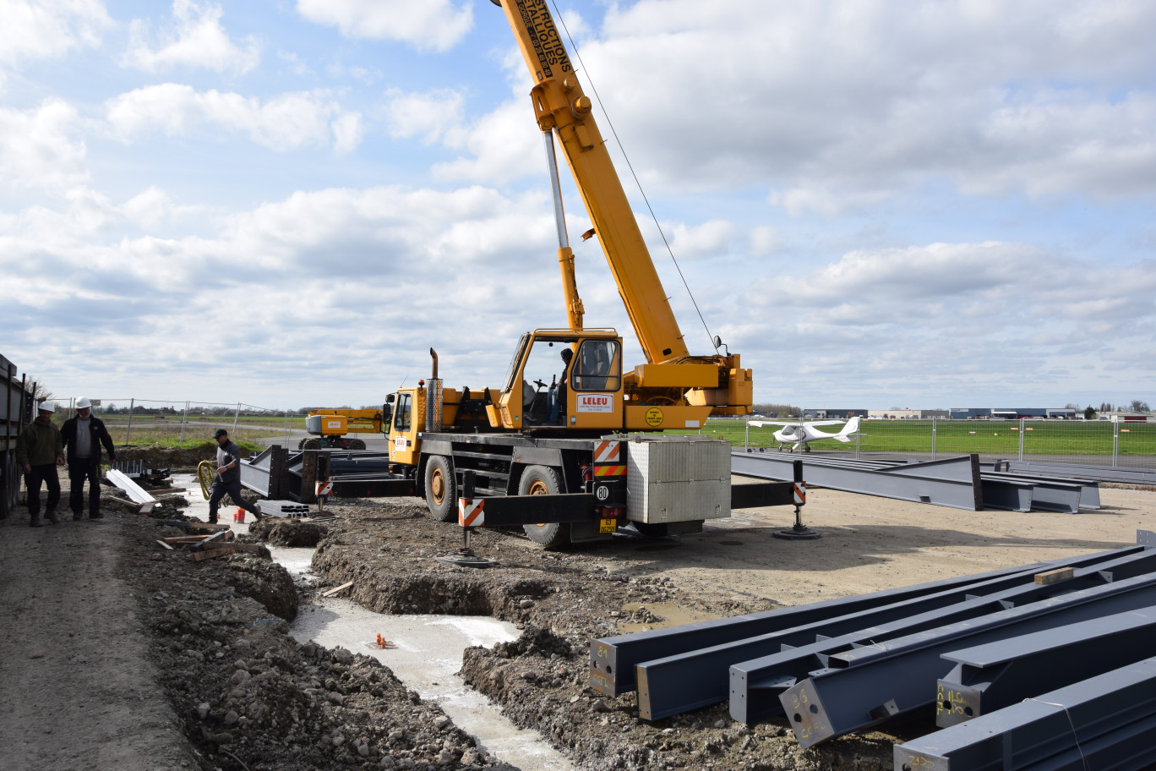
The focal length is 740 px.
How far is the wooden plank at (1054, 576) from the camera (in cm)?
494.1
